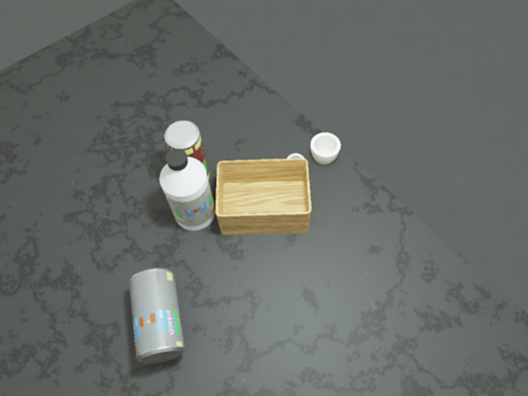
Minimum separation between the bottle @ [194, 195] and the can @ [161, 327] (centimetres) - 9 cm
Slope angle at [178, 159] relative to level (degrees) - 1°
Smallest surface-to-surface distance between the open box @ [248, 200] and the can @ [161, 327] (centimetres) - 10 cm
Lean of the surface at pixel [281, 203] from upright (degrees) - 90°
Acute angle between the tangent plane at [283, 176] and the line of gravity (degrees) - 1°
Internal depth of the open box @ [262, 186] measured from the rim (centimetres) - 7 cm
